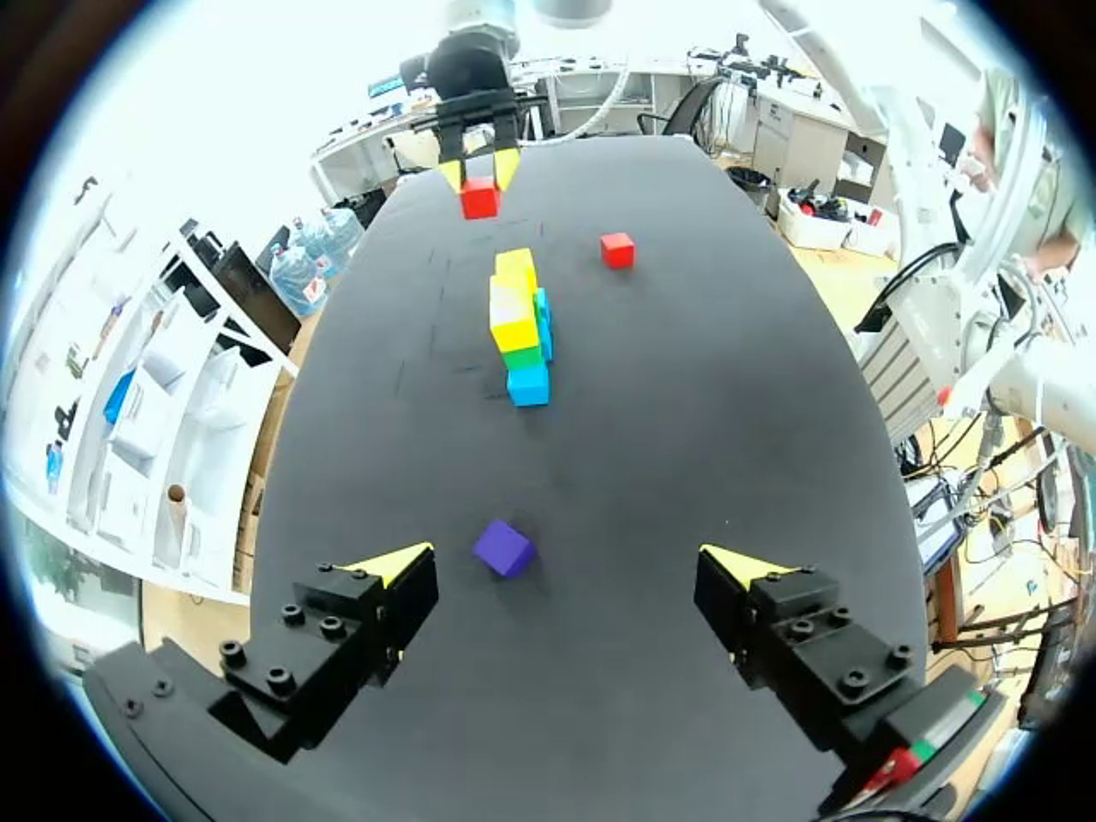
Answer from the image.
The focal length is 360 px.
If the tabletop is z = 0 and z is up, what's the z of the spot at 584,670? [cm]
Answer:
~0.0 cm
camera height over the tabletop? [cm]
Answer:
~27.1 cm
